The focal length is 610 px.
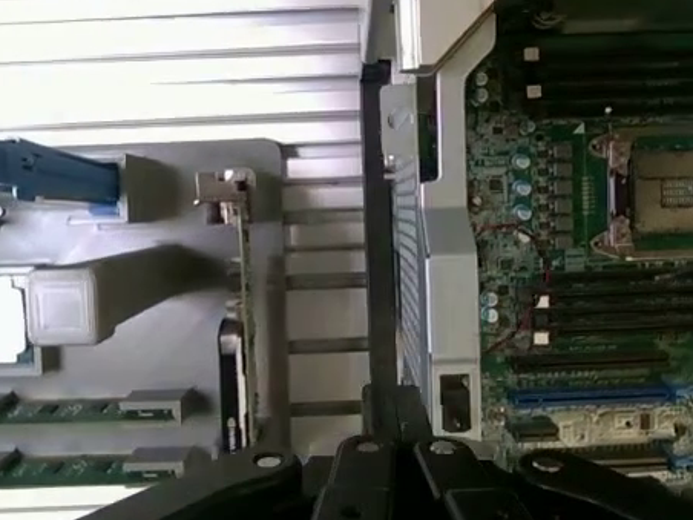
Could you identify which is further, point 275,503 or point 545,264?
point 545,264

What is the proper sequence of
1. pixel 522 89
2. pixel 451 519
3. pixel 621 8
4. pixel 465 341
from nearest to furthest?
1. pixel 451 519
2. pixel 465 341
3. pixel 621 8
4. pixel 522 89

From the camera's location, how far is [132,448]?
0.37 metres

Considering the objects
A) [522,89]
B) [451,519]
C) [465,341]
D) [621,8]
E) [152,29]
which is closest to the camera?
[451,519]

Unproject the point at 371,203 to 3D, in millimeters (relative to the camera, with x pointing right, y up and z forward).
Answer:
(15, 33, 349)

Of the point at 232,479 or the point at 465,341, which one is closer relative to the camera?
the point at 232,479

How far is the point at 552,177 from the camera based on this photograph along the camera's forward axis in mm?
343

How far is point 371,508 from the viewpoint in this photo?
89 mm

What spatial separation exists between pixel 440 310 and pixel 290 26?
23.4cm

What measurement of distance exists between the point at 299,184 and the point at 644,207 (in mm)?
201

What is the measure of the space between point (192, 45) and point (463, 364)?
0.871 feet

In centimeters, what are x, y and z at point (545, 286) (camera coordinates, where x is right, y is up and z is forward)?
(11.4, -1.5, 34.6)

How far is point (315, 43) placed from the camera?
0.36 m

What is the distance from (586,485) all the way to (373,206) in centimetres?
26.0

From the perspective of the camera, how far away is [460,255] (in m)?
0.20

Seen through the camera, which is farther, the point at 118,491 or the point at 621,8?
the point at 118,491

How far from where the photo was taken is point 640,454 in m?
0.36

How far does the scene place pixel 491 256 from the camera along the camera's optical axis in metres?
0.35

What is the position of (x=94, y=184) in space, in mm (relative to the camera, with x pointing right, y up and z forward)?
(-125, 37, 298)

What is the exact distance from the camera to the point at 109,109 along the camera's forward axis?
0.36 metres

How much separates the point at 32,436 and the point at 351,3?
0.33 meters

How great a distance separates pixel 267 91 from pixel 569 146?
17.9cm

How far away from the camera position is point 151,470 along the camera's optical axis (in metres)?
0.35
